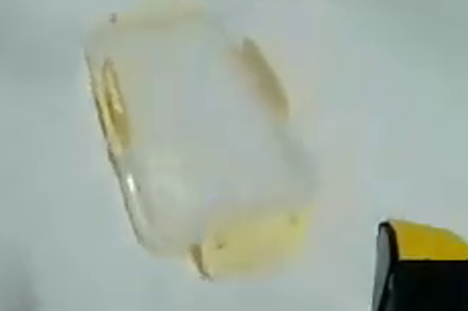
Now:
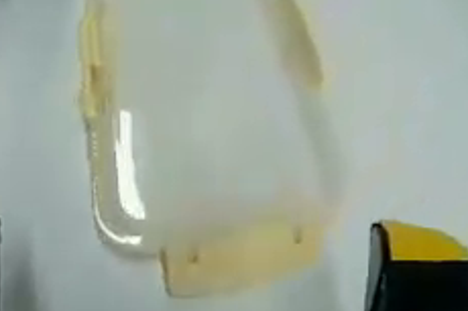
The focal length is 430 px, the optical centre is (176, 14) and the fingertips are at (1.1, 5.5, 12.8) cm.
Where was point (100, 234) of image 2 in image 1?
[139, 239]
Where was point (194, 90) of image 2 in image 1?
[190, 125]
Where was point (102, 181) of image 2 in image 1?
[133, 198]
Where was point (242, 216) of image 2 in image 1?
[244, 211]
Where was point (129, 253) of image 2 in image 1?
[164, 249]
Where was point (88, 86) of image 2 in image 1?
[111, 128]
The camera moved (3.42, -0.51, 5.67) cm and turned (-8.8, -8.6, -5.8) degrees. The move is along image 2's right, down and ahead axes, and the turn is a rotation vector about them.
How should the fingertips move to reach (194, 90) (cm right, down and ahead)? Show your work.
Match in image 1: (190, 125)
Lens distortion: small
Corrected for the turn = (190, 125) rotated by (8.8, 8.6, 5.8) degrees = (246, 62)
Parallax in x = 246 - 194 = 52 px
Pixels from centre = 246 - 176 = 70 px
Depth = (focal length * move right - pixels from centre * move ahead) / parallax = (430 * 3.42 - 70 * 5.67) / 52 = (1470.6 - 396.9) / 52 = 1073.7 / 52 = 20.6 cm
Right of the camera = (x - centre x) * depth / focal length = (194 - 176) * 20.6 / 430 = 0.9 cm
Down from the camera = (y - centre y) * depth / focal length = (90 - 14) * 20.6 / 430 = 3.6 cm
Offset = (right, down, depth) - fingertips = (0.9, 3.6, 20.6) - (1.1, 5.5, 12.8) = (-0.2, -1.9, 7.8) cm
Would closing now pinch that exact spot? no
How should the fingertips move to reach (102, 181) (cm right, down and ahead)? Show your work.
Match in image 1: (133, 198)
Lens distortion: significant, but it mostly cancels in the depth
Corrected for the turn = (133, 198) rotated by (8.8, 8.6, 5.8) degrees = (184, 122)
Parallax in x = 184 - 102 = 82 px
Pixels from centre = 184 - 176 = 8 px
Depth = (focal length * move right - pixels from centre * move ahead) / parallax = (430 * 3.42 - 8 * 5.67) / 82 = (1470.6 - 45.36) / 82 = 1425.24 / 82 = 17.4 cm
Right of the camera: about -3.2 cm
Down from the camera: about 7.2 cm
Offset = (right, down, depth) - fingertips = (-3.2, 7.2, 17.4) - (1.1, 5.5, 12.8) = (-4.3, 1.7, 4.6) cm
Would closing now pinch that exact spot? no
